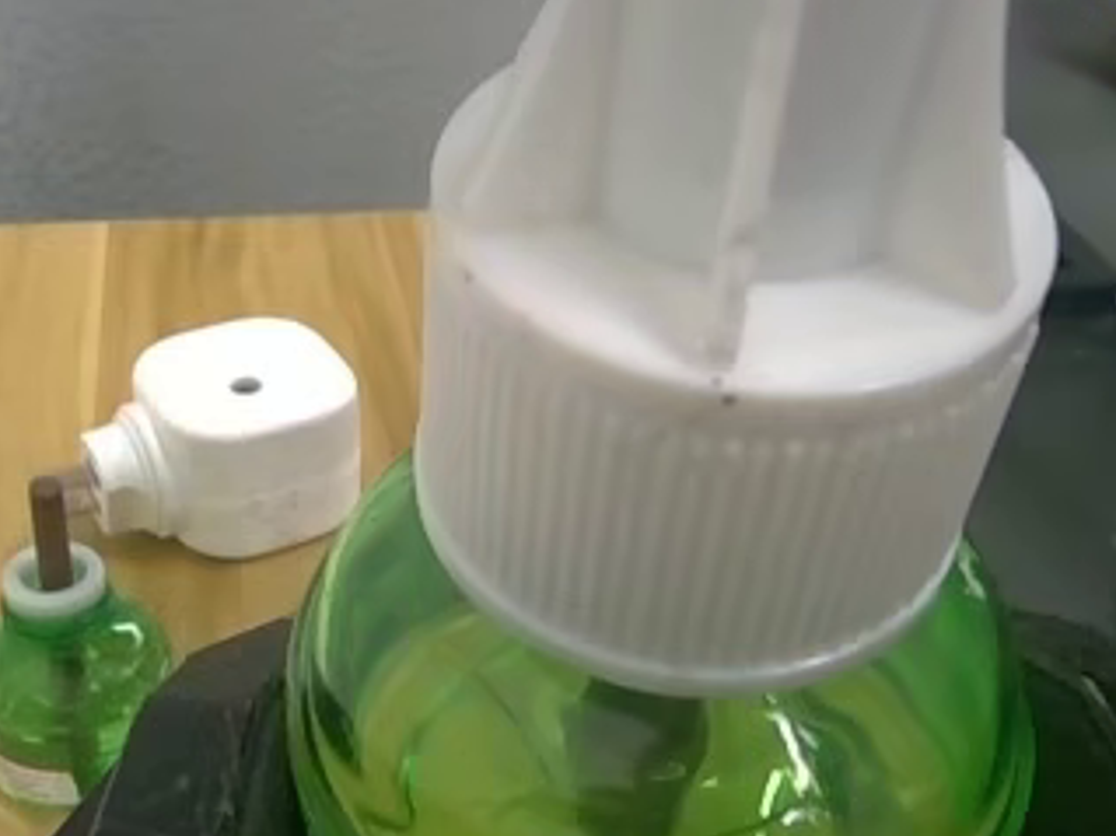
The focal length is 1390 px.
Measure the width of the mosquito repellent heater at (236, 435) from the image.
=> 7 centimeters.
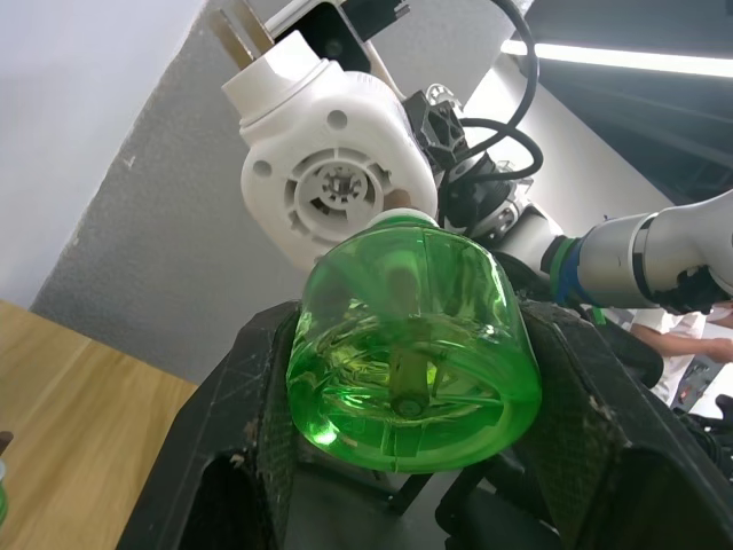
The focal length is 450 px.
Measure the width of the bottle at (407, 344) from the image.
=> 4 centimeters.
